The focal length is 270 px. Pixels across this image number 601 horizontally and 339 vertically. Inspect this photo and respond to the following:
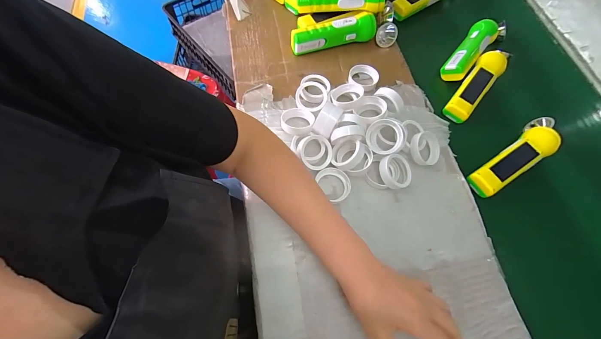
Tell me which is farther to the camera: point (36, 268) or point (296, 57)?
point (296, 57)

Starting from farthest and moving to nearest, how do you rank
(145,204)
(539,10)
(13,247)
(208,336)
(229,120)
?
(539,10)
(229,120)
(208,336)
(145,204)
(13,247)

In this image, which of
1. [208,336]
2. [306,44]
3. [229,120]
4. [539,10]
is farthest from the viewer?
[539,10]

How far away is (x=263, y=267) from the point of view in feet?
1.15

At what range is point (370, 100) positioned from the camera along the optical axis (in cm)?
43.8

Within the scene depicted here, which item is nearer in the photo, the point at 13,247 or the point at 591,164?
the point at 13,247

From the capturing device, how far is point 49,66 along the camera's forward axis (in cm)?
13.8

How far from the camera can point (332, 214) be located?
0.32m

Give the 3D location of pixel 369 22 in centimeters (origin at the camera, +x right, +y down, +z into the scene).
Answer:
(12.4, -26.4, 48.1)

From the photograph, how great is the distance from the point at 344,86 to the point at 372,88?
5.7 cm

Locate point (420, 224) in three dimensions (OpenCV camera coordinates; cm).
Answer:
(17.2, 7.9, 38.3)

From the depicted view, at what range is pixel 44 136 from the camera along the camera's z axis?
13.6 centimetres

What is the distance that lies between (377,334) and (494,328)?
0.551ft

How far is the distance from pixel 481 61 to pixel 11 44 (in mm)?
587

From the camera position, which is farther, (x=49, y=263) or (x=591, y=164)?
(x=591, y=164)

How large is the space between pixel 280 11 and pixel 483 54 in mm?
392

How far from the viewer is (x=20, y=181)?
0.400ft

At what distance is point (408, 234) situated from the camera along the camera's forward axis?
1.241 feet

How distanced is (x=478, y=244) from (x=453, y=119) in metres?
0.21

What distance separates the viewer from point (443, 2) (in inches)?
23.99

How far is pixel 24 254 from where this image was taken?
4.94 inches

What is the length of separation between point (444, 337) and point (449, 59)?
438mm

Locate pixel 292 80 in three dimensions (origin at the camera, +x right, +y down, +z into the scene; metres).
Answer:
(-0.014, -0.159, 0.481)
